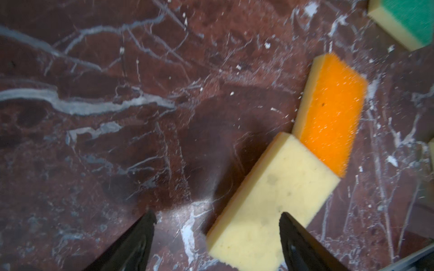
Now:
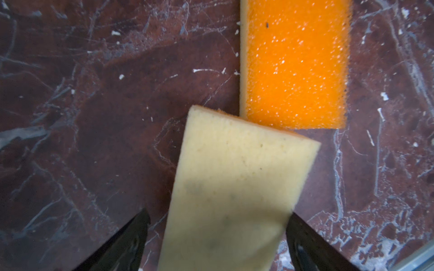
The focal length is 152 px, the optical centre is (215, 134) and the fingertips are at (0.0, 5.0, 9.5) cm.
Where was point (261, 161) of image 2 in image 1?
[311, 178]
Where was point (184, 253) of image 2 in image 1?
[247, 222]
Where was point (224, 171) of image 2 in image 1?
[291, 176]
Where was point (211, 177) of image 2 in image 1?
[283, 177]
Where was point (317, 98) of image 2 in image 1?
[335, 155]
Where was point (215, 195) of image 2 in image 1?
[280, 189]
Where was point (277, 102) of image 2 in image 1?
[316, 148]
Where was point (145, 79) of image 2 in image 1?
[244, 101]
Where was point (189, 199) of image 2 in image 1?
[266, 186]
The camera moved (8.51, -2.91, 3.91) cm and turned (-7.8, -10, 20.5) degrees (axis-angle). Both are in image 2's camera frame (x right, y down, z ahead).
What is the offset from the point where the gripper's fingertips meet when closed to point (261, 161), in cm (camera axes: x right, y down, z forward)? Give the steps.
Match in image 1: (311, 178)
Lens distortion: small
Without the rotation = (311, 178) rotated by (7.8, 10, -20.5) degrees = (358, 116)
Shift in x = 358 - 261 = 97 px
Pixels from centre = 358 - 215 = 143 px
Depth = (focal length · move right - pixels from centre · move ahead) / shift = (152 · 8.51 - 143 · 3.91) / 97 = (1293.52 - 559.13) / 97 = 734.39 / 97 = 7.6 cm
Right of the camera = (x - centre x) · depth / focal length = (261 - 215) · 7.6 / 152 = 2.3 cm
Down from the camera = (y - centre y) · depth / focal length = (161 - 134) · 7.6 / 152 = 1.3 cm
Offset = (right, down, depth) - fingertips = (2.3, 1.3, 7.6) - (0.0, 5.0, 9.5) = (2.3, -3.7, -1.9) cm
Between the fingers? no
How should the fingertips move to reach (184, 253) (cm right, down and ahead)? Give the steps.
Match in image 1: (247, 222)
Lens distortion: small
Without the rotation = (247, 222) rotated by (7.8, 10, -20.5) degrees = (299, 180)
Shift in x = 299 - 184 = 115 px
Pixels from centre = 299 - 215 = 84 px
Depth = (focal length · move right - pixels from centre · move ahead) / shift = (152 · 8.51 - 84 · 3.91) / 115 = (1293.52 - 328.44) / 115 = 965.08 / 115 = 8.4 cm
Right of the camera ≈ -1.7 cm
Down from the camera ≈ 6.1 cm
Offset = (right, down, depth) - fingertips = (-1.7, 6.1, 8.4) - (0.0, 5.0, 9.5) = (-1.7, 1.1, -1.1) cm
Between the fingers? yes
